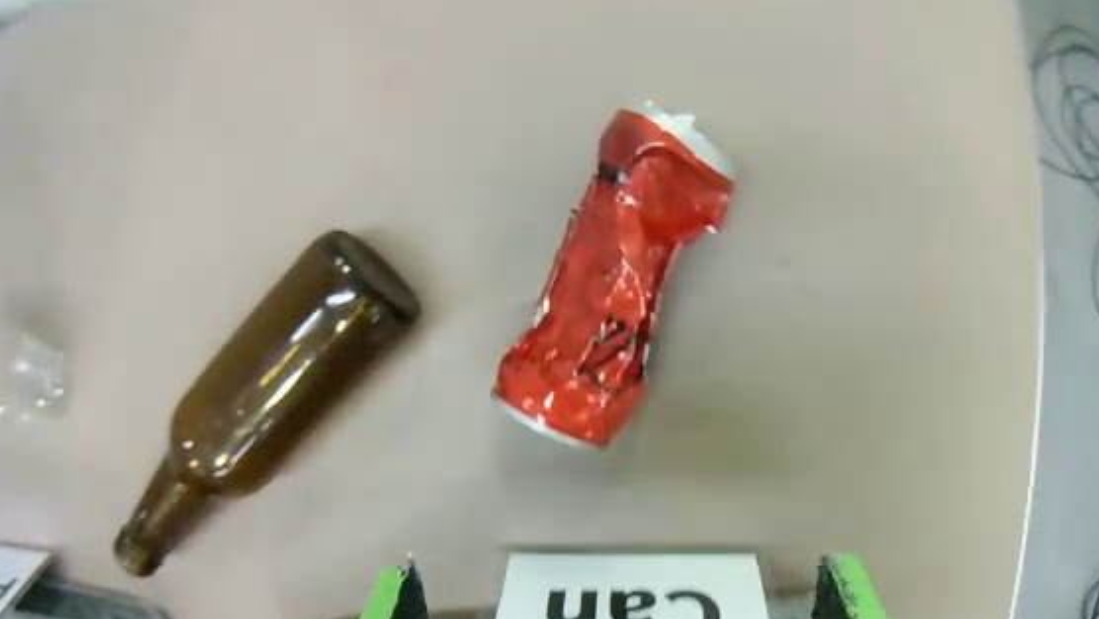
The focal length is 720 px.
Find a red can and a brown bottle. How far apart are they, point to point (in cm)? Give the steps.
Red can: pixel (615, 277), depth ≈ 26.2 cm
Brown bottle: pixel (265, 394), depth ≈ 26.2 cm
Gap in the image plane ≈ 14.4 cm
Depth gap = 26.2 - 26.2 = 0.0 cm
Straight-line distance = √(gap in the image plane² + depth gap²) = √(14.4² + 0.0²) = 14.4 cm
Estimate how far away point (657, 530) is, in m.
0.317
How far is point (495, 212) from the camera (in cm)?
30.0
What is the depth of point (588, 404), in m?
0.262
